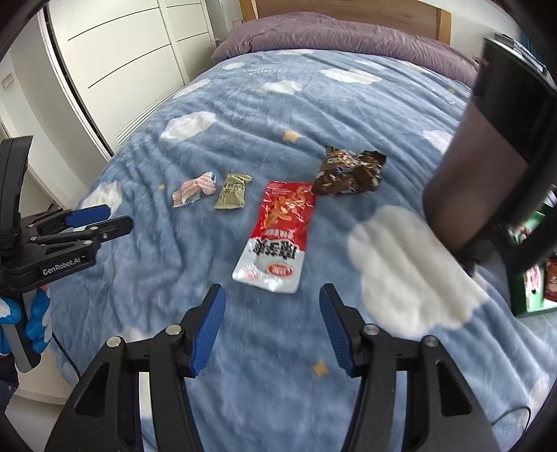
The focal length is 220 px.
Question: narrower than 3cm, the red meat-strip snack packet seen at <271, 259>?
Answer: no

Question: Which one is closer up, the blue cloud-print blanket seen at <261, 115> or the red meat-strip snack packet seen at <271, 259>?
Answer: the red meat-strip snack packet

